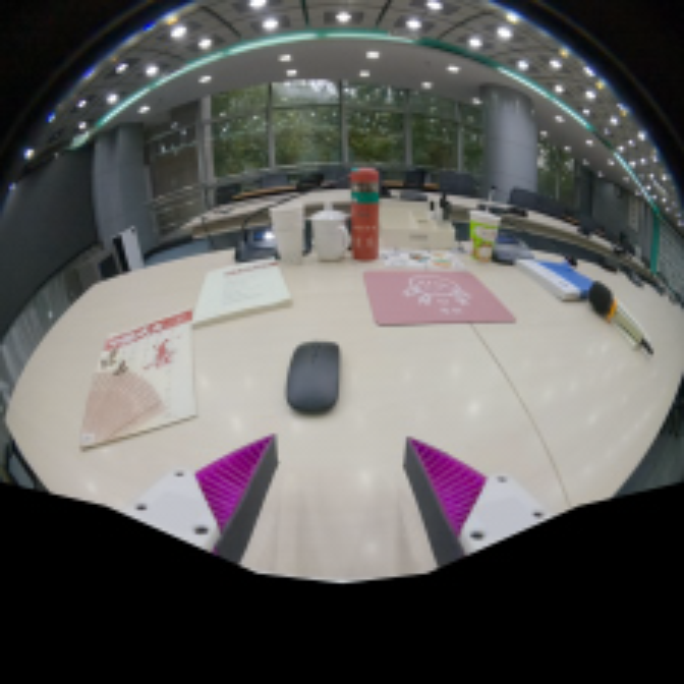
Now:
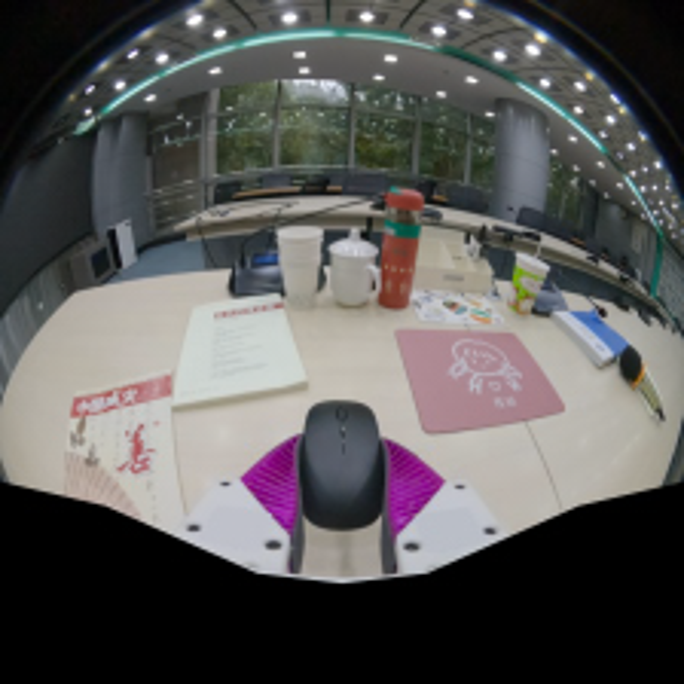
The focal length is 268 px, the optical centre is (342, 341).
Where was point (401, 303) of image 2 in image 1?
[370, 255]
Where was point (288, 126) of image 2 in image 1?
[282, 127]
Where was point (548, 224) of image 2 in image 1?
[542, 204]
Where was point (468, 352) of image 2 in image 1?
[423, 282]
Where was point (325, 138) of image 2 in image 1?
[320, 136]
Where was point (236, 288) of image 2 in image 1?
[241, 257]
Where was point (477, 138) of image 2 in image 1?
[469, 126]
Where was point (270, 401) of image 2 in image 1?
[264, 314]
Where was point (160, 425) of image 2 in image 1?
[181, 338]
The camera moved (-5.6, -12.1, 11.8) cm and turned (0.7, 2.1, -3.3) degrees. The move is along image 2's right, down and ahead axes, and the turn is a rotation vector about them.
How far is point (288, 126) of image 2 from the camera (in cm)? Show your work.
In image 1: (282, 127)
Lens distortion: too large to triangulate
Depth ≈ 357.4 cm
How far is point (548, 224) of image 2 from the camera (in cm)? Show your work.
In image 1: (542, 204)
Lens distortion: too large to triangulate
Depth ≈ 268.2 cm
